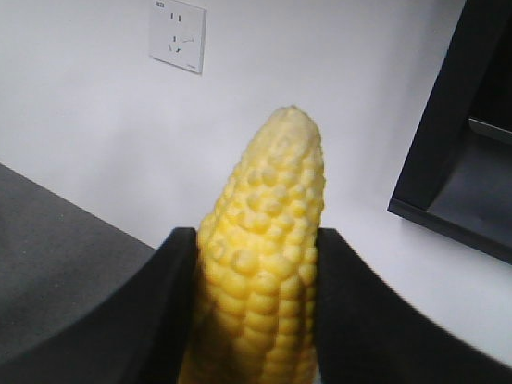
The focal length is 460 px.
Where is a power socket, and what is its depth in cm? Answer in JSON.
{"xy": [177, 22], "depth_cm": 62.6}
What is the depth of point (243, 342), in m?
0.093
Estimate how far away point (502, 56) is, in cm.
38.5
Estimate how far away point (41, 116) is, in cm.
85.9
